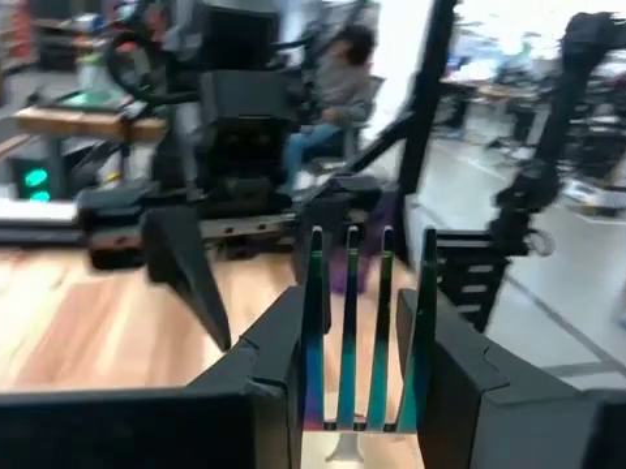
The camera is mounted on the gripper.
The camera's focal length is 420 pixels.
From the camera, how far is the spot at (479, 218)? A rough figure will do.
around 326 cm
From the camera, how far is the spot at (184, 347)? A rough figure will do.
around 45 cm
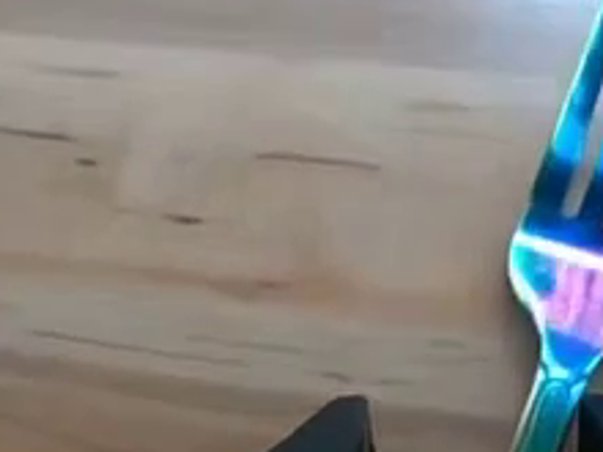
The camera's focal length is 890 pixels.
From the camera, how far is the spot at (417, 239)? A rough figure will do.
around 12 cm
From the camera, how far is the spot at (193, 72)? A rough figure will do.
around 15 cm
